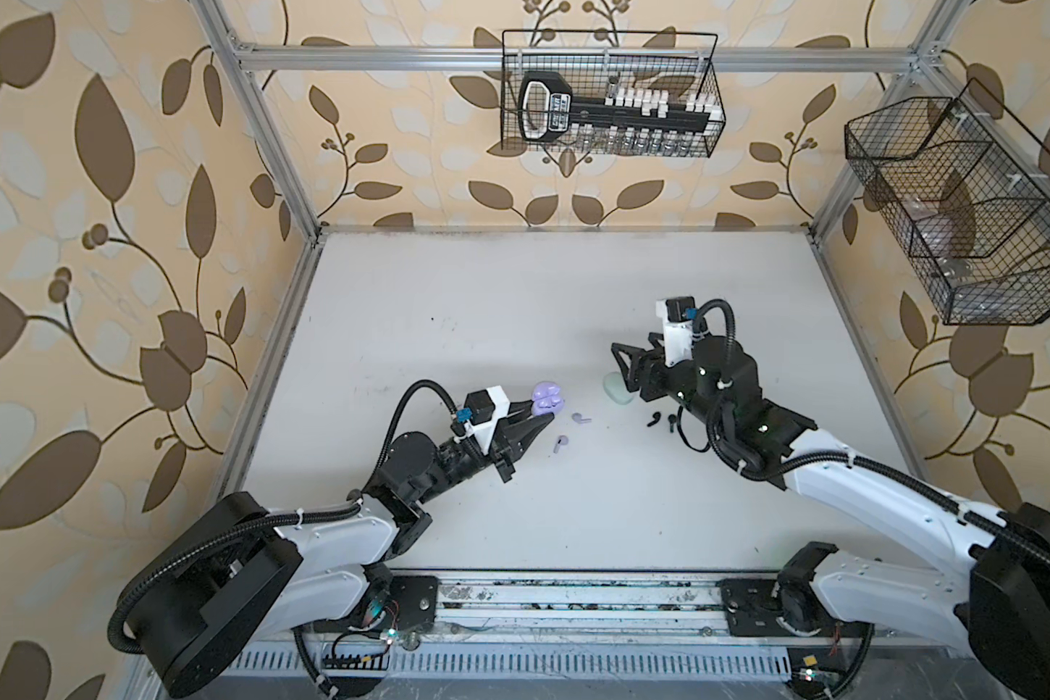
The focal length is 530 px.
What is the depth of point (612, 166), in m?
1.13
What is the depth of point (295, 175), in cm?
114.8
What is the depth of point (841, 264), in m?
1.21
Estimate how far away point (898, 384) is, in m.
1.00
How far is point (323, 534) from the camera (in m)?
0.52
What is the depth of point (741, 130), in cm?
106.1
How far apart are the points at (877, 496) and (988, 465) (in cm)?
48.4
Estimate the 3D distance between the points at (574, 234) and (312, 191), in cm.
59.7
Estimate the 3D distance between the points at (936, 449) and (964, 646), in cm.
53.5
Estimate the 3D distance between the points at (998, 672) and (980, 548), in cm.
11.0
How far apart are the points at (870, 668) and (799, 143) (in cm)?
88.3
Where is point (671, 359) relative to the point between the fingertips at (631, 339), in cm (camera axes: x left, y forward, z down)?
-3.6, -9.6, 1.7
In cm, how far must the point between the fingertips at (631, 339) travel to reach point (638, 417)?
20.0
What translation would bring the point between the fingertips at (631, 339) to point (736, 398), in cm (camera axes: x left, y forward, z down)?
-7.9, -21.1, 4.4
